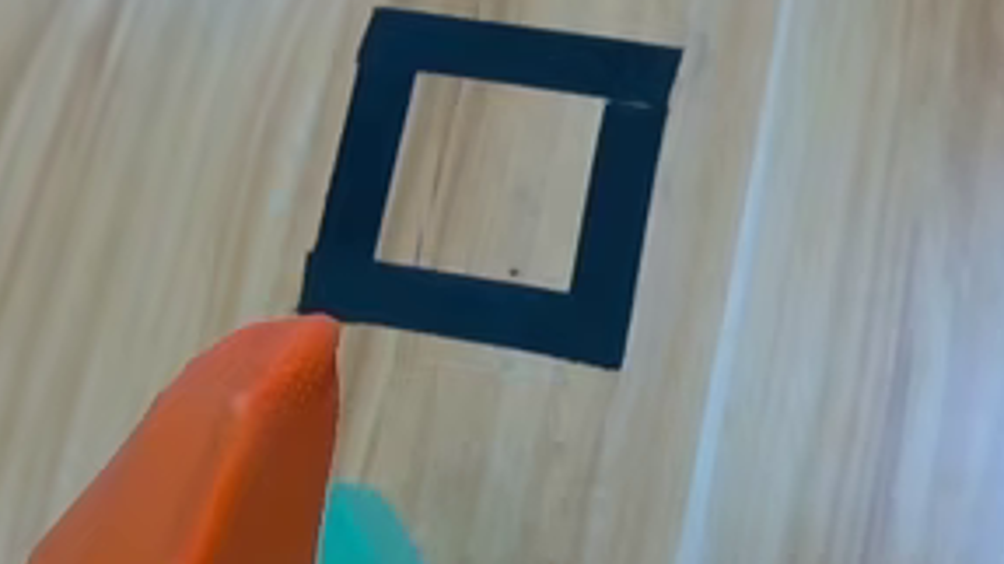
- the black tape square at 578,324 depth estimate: 41 centimeters.
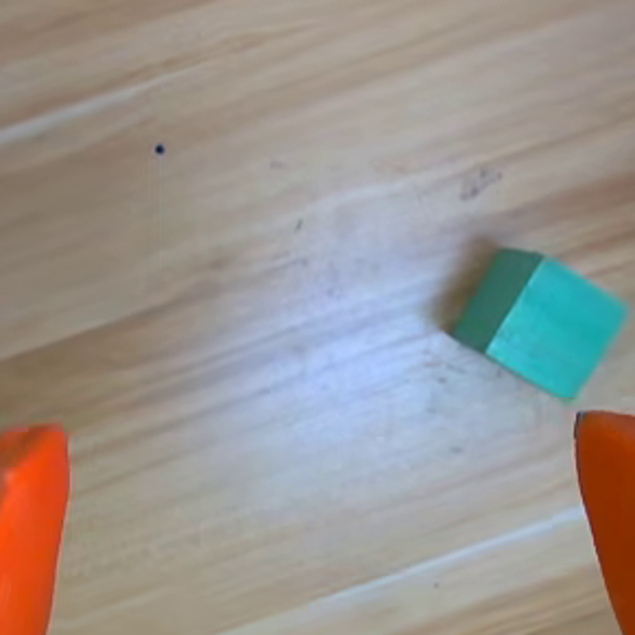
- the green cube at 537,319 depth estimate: 30 centimeters.
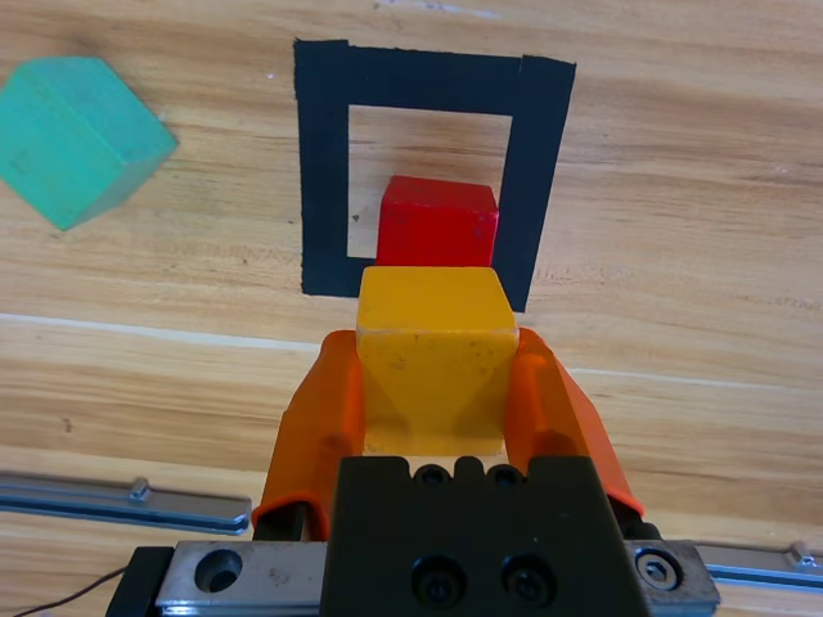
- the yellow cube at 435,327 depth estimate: 12 centimeters.
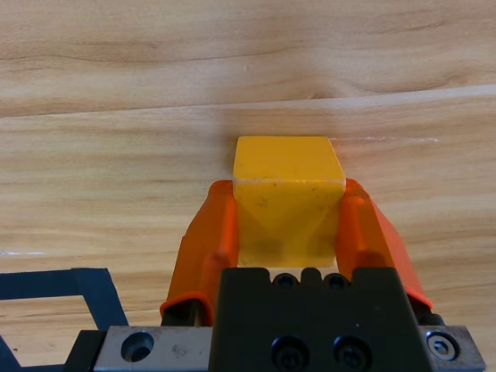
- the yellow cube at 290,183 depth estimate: 12 centimeters.
